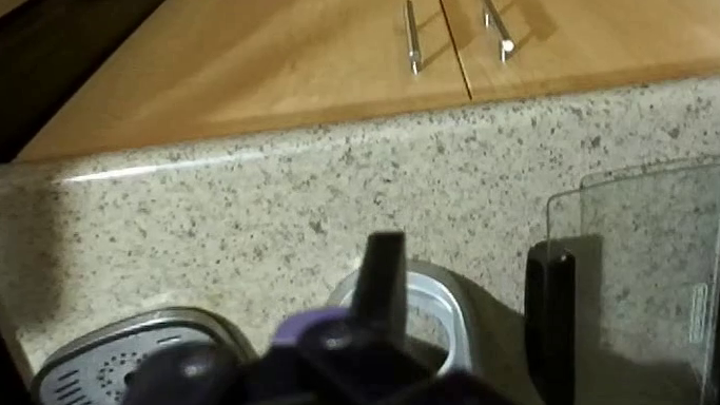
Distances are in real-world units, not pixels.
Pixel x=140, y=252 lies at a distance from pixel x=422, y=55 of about 35.0 cm.
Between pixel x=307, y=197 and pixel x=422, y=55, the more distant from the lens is pixel x=422, y=55.
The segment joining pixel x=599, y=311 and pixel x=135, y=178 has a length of 39.7 cm.
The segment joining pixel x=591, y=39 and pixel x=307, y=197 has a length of 36.4 cm.
